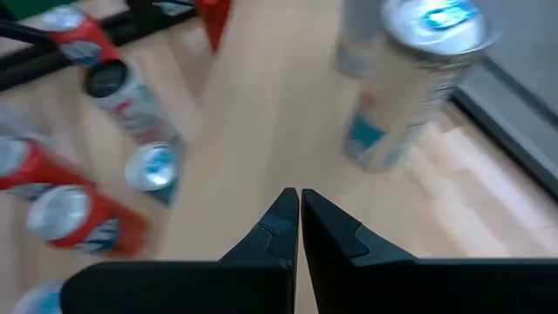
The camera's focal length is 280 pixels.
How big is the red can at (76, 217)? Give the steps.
Physical span: about 13.1 cm
Edge pixels: (31, 209), (146, 230)
Span in the image = sqrt((146 - 31)^2 + (230 - 209)^2) = 117 px
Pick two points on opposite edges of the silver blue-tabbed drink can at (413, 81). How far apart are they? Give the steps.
Physical span: about 5.0 cm
Edge pixels: (374, 51), (442, 104)
Span in the image = sqrt((442 - 374)^2 + (104 - 51)^2) = 86 px
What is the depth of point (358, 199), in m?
0.238
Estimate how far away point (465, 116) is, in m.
0.425
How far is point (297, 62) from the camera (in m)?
0.305
